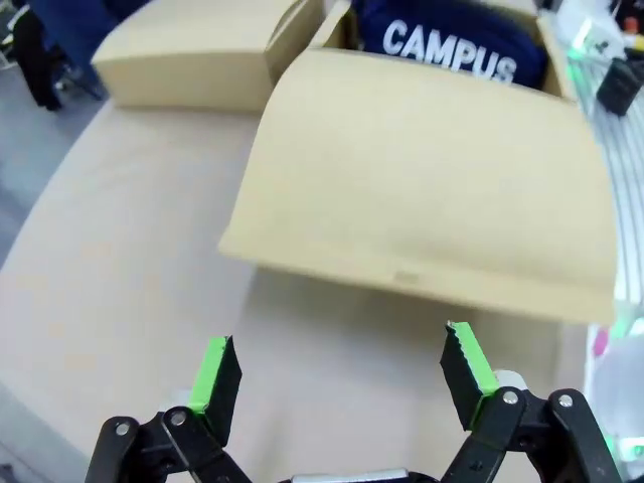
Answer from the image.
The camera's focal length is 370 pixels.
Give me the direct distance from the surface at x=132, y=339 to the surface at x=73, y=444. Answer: 4.5 inches
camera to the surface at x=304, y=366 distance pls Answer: 9.9 inches
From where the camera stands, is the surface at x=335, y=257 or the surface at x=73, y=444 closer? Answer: The surface at x=335, y=257
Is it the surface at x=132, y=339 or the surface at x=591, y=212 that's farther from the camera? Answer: The surface at x=132, y=339
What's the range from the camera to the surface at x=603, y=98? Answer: 21.0 inches
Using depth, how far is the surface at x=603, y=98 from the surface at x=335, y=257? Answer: 28.5 inches
